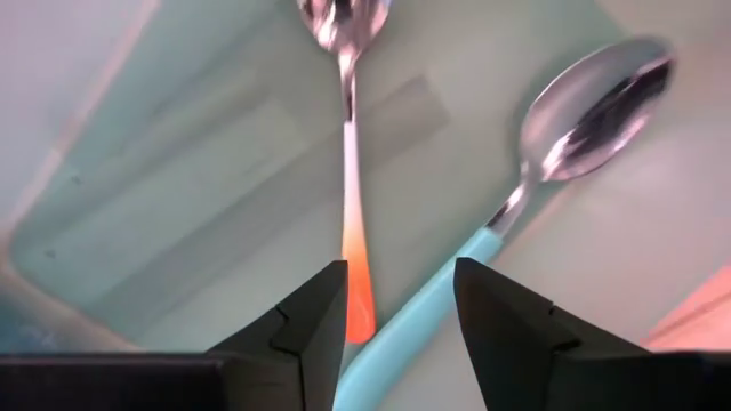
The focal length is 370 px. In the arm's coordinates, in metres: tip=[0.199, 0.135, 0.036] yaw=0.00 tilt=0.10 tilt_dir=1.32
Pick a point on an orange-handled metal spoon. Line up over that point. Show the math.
Orange-handled metal spoon: at (348, 171)
Going straight down, the gripper lands at: (390, 225)
Gap right in the picture ≈ -0.017 m
Gap up in the picture ≈ 0.023 m
Picture right, in the arm's axes = (cos(yaw), sin(yaw)) = (cos(0.00), sin(0.00)) = (1.000, 0.000)
Picture up, in the arm's axes = (-sin(yaw), cos(yaw)) = (0.000, 1.000)
Move = gap right * picture right + gap up * picture up = -0.017 * (1.000, 0.000) + 0.023 * (0.000, 1.000) = (-0.017, 0.023) m
Goal = tip + move = (0.199, 0.135) + (-0.017, 0.023) = (0.182, 0.158) m
Distance to move = sqrt((-0.017)^2 + 0.023^2) = 0.029 m
Lined up to begin with (within 0.02 m)? 0.029 >= 0.02, so no
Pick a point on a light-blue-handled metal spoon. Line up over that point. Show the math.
Light-blue-handled metal spoon: at (548, 150)
Going straight down, the gripper lands at: (390, 225)
Gap right in the picture ≈ 0.059 m
Gap up in the picture ≈ 0.033 m
Picture right, in the arm's axes = (cos(yaw), sin(yaw)) = (cos(0.00), sin(0.00)) = (1.000, 0.000)
Picture up, in the arm's axes = (-sin(yaw), cos(yaw)) = (0.000, 1.000)
Move = gap right * picture right + gap up * picture up = 0.059 * (1.000, 0.000) + 0.033 * (0.000, 1.000) = (0.059, 0.033) m
Goal = tip + move = (0.199, 0.135) + (0.059, 0.033) = (0.258, 0.168) m
Distance to move = sqrt(0.059^2 + 0.033^2) = 0.068 m
Lined up to begin with (within 0.02 m)? 0.068 >= 0.02, so no
